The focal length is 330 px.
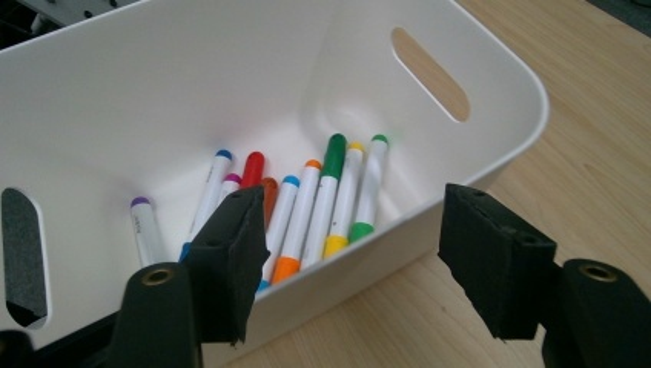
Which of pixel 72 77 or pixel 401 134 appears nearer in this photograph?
pixel 72 77

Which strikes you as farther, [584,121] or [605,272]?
[584,121]

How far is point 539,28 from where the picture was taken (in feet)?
1.213

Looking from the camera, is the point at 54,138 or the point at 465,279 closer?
the point at 465,279

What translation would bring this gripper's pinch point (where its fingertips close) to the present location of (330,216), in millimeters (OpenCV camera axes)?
(-4, 20, 157)

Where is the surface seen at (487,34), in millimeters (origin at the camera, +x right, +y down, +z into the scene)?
(80, -74, 163)

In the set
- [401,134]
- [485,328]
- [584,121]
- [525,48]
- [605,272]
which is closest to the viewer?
[605,272]

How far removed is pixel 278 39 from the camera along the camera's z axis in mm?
247

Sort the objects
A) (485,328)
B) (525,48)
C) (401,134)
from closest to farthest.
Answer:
1. (485,328)
2. (401,134)
3. (525,48)

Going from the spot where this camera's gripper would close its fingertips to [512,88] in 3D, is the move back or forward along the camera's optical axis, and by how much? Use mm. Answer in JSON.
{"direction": "forward", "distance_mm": 48}

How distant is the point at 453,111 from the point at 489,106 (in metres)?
0.149

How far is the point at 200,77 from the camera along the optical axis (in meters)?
0.238

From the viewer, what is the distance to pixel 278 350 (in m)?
0.234

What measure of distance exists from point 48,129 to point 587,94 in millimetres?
446

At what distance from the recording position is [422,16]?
0.648ft

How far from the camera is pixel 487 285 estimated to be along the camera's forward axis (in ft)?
0.252

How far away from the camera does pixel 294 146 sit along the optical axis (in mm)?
307

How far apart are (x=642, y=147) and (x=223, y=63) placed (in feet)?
1.186

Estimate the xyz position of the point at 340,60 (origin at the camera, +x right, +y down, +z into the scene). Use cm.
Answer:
(1.3, -10.2, 27.4)

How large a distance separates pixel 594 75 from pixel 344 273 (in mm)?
357

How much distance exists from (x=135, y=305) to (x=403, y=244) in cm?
12.2

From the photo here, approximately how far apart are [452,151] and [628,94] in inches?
9.37

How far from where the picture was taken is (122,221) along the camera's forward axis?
0.266 m

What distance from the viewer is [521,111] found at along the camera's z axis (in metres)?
0.157

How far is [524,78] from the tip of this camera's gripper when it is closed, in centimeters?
10.7

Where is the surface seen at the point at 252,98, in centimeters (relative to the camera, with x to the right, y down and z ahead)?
(-5.9, -7.0, 27.4)

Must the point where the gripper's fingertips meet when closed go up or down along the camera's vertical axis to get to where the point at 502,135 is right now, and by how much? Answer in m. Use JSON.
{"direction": "up", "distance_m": 0.032}
